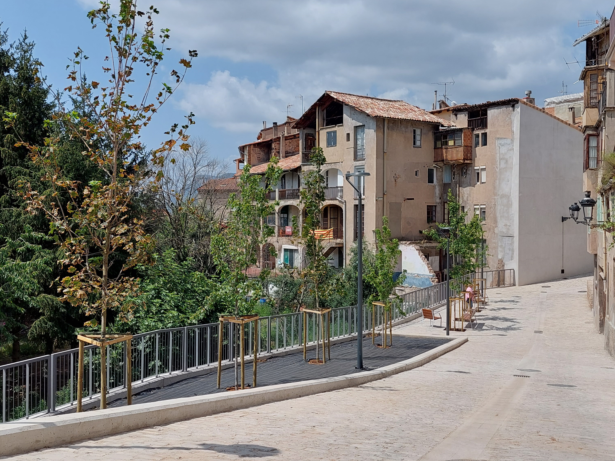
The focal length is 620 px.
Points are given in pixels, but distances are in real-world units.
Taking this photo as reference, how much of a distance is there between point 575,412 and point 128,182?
28.8 ft

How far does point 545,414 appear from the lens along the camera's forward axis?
35.4 feet

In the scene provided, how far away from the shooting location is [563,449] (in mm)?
7606

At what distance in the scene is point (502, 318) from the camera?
1177 inches

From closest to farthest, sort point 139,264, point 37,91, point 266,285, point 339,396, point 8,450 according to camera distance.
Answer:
1. point 8,450
2. point 139,264
3. point 339,396
4. point 266,285
5. point 37,91

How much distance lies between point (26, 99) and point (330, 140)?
81.3ft

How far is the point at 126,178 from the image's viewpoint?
29.8 ft

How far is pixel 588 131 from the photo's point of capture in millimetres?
28261

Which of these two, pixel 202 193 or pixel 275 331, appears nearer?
pixel 275 331

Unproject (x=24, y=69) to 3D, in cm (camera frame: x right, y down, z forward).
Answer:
(-1230, -701, 2703)

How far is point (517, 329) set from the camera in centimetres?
2697

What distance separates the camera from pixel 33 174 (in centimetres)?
2496

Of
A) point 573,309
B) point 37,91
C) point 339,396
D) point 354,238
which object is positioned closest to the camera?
point 339,396

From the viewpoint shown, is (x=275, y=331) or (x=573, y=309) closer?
(x=275, y=331)

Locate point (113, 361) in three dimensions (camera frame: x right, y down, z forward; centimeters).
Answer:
(-463, 311, 1486)

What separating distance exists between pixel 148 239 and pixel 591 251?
2160 centimetres

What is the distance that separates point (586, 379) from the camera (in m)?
16.4

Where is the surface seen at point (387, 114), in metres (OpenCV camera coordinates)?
(5.73, -8.28, 43.99)

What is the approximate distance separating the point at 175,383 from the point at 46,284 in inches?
558

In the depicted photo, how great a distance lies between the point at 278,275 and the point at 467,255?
35.8 ft

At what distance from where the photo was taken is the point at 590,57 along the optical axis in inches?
1237

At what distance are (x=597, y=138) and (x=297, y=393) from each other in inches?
823

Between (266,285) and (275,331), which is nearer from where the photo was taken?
(266,285)
